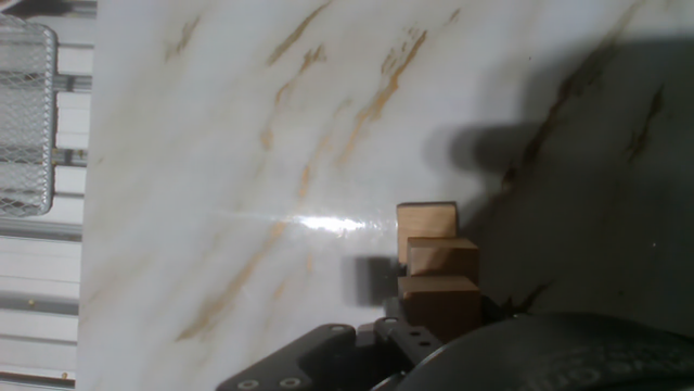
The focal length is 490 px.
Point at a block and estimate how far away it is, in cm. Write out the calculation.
Position in the image: (427, 221)
Edge pixels: (398, 234), (455, 234)
Size in the image = 455 − 398 = 57 px
Actual size ≈ 2.9 cm
Depth = focal length × actual size / size in the image = 490 × 2.9 / 57 = 24.9 cm
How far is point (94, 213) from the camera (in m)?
0.296
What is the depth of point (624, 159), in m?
0.274
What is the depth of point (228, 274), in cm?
29.1
